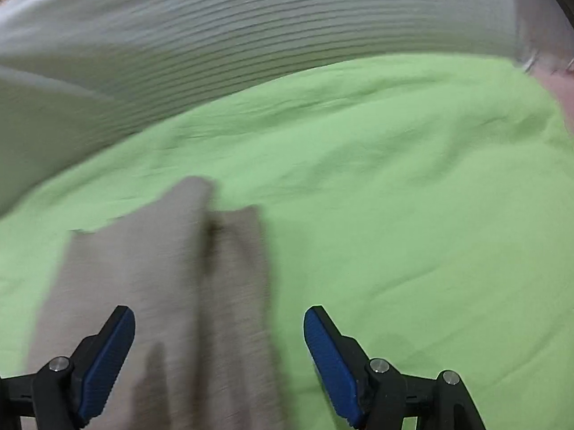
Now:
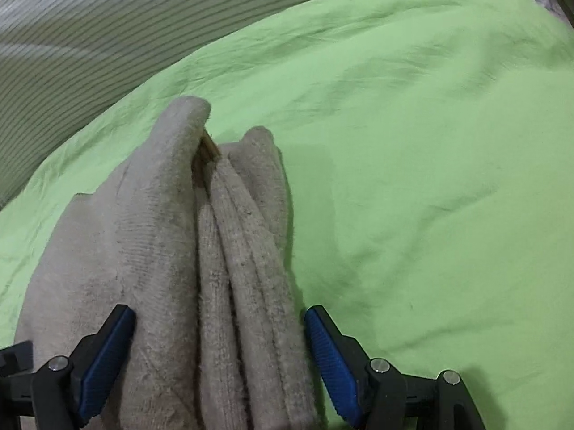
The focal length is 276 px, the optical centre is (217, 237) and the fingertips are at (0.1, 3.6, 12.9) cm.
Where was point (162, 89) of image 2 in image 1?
[161, 141]
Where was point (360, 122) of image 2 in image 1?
[337, 202]
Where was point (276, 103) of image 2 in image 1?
[265, 176]
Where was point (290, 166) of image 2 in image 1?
[275, 238]
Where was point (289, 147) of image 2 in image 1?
[274, 220]
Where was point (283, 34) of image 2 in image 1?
[276, 104]
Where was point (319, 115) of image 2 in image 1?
[302, 192]
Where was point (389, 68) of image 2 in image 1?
[366, 151]
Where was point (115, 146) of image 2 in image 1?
[113, 188]
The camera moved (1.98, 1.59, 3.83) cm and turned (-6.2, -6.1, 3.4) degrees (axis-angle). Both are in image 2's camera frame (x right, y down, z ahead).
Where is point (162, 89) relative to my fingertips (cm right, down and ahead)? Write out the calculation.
Same point in image 1: (161, 141)
Lens distortion: too large to triangulate
Estimated depth ≈ 27.7 cm
Right of the camera ≈ -6.2 cm
Down from the camera ≈ -16.8 cm
Offset = (right, down, depth) − fingertips = (-6.2, -16.8, 27.7) − (0.1, 3.6, 12.9) = (-6.3, -20.4, 14.8) cm
Between the fingers? no
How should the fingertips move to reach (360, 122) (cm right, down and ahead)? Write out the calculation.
Same point in image 1: (337, 202)
Lens distortion: too large to triangulate
Estimated depth ≈ 12.8 cm
Right of the camera ≈ 7.9 cm
Down from the camera ≈ -6.4 cm
Offset = (right, down, depth) − fingertips = (7.9, -6.4, 12.8) − (0.1, 3.6, 12.9) = (7.8, -10.0, -0.1) cm
Between the fingers? no
